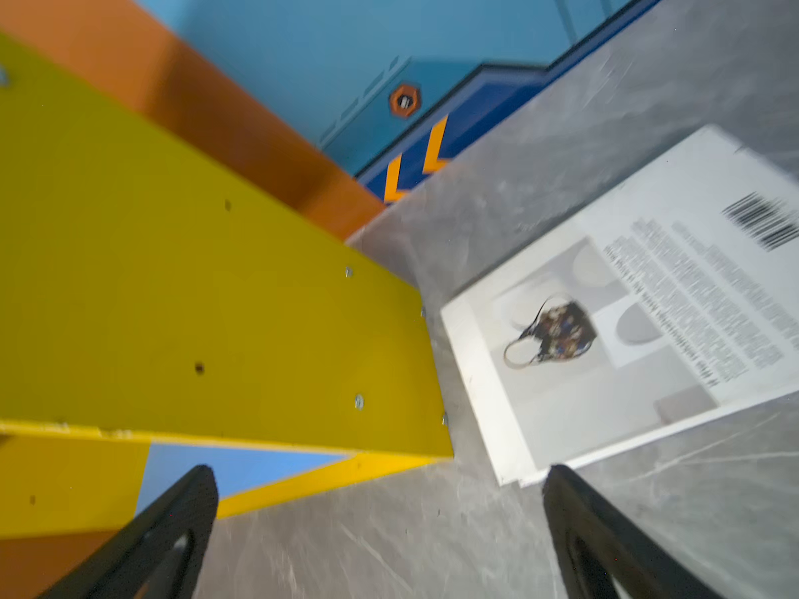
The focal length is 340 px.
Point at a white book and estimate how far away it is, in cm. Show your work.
Location: (684, 306)
Endpoints: (622, 183), (705, 421)
Apparent size = √((705 - 622)² + (421 - 183)²) = 252 px
Actual size ≈ 17.9 cm
Depth = focal length · actual size / apparent size = 340 · 17.9 / 252 = 24.2 cm
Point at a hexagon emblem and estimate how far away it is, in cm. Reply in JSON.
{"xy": [404, 98], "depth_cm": 44.3}
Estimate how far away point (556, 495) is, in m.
0.09
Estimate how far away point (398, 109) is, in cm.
45.5
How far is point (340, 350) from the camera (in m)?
0.29
